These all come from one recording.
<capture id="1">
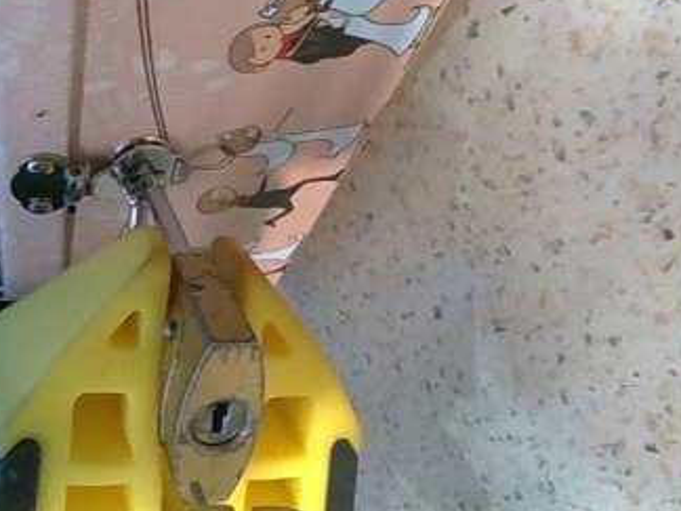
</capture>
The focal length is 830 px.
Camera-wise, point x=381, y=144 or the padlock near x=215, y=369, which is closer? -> The padlock near x=215, y=369 is nearer.
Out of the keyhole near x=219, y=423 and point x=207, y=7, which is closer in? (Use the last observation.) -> The keyhole near x=219, y=423 is in front.
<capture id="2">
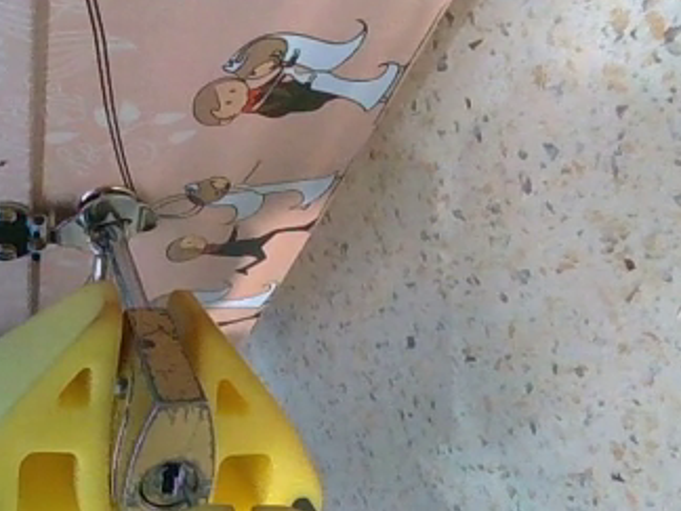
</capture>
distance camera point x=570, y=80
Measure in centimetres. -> The camera is 14.9 cm from point x=570, y=80.
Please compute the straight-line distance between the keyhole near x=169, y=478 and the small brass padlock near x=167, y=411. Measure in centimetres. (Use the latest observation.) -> Straight line: 1.2 cm.
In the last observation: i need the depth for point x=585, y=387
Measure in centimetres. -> 16.0 cm, roughly.
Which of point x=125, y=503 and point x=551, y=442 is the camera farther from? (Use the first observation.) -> Point x=551, y=442 is the more distant one.
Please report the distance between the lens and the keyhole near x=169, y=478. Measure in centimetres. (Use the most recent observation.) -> Close to 11.3 cm.
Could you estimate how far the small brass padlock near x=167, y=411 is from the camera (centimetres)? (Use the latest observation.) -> The camera is 10.7 cm from the small brass padlock near x=167, y=411.
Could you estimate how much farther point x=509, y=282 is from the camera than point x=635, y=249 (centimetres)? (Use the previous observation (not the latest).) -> It's 3.3 cm farther away.
